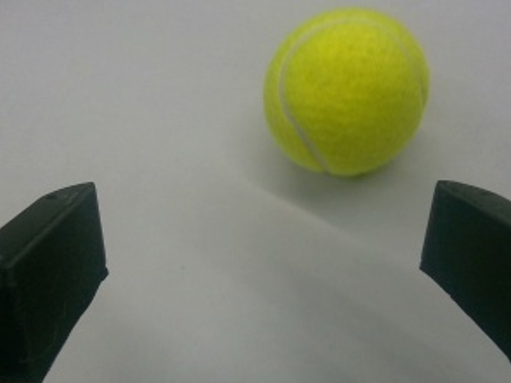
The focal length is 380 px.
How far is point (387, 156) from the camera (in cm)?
14.9
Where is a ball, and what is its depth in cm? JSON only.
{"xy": [347, 92], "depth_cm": 12.9}
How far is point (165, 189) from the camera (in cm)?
19.5
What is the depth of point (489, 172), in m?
0.165
